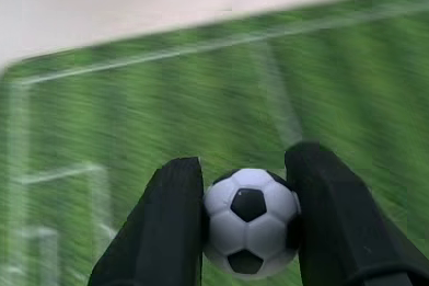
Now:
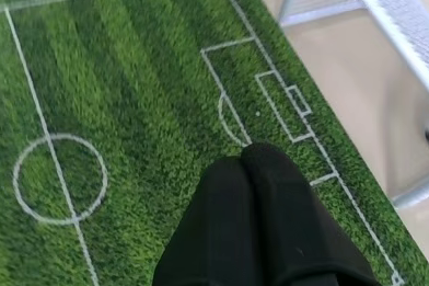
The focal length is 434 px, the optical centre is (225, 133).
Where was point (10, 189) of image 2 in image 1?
hidden
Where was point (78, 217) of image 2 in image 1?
hidden
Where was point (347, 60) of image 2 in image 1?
out of view
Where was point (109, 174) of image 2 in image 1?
hidden
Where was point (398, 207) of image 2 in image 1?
out of view
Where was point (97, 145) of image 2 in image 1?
hidden
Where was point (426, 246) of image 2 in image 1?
out of view
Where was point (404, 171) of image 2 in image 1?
out of view
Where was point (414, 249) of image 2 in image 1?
out of view
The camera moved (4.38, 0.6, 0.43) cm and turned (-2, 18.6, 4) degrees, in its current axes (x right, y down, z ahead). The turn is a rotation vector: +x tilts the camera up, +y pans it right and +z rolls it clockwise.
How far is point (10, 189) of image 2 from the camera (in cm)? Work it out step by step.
In image 1: hidden, so can't triangulate
Estimated depth: about 15.8 cm
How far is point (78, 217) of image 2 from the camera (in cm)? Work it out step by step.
In image 1: hidden, so can't triangulate
Estimated depth: about 15.8 cm
